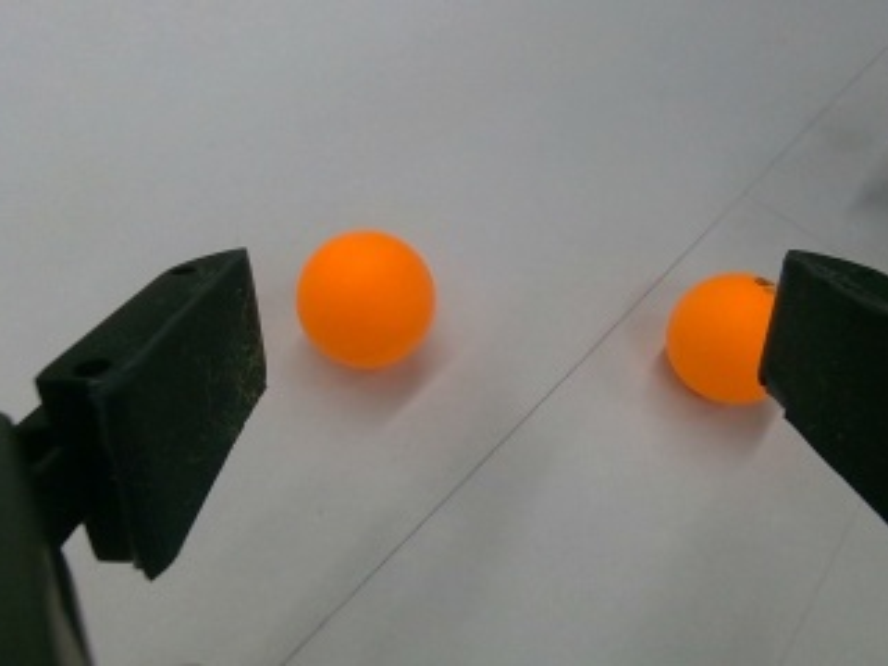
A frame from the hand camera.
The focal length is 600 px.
- To pick up the orange ball at (x=364, y=284), how wide is it across?
A) 7.7 centimetres B) 3.8 centimetres
- B
